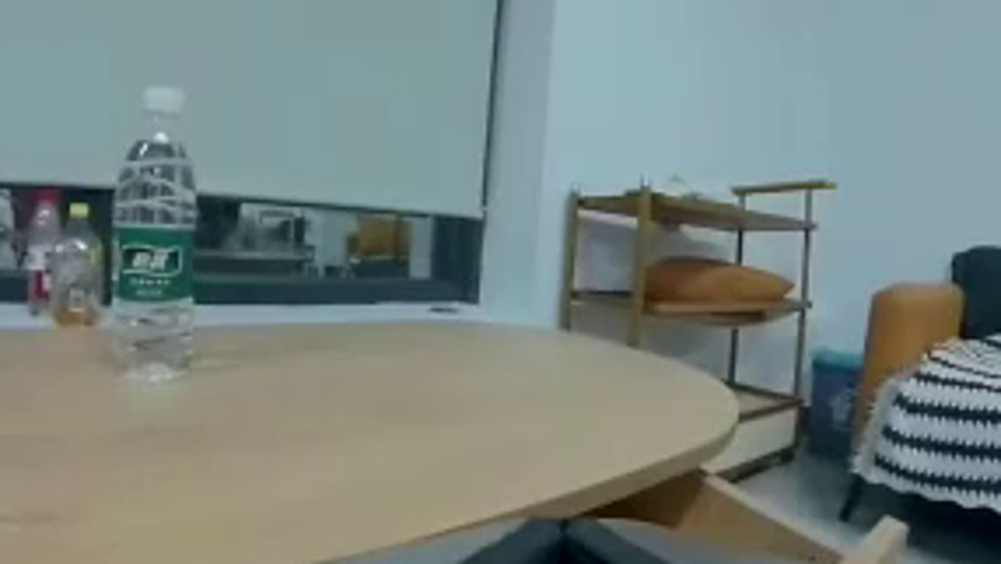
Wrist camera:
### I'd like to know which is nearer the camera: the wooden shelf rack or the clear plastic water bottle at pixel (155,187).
The clear plastic water bottle

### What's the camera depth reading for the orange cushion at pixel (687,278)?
130.0 cm

